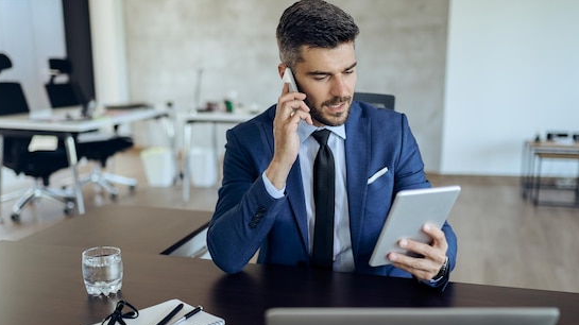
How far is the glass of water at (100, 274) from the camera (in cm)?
135.4
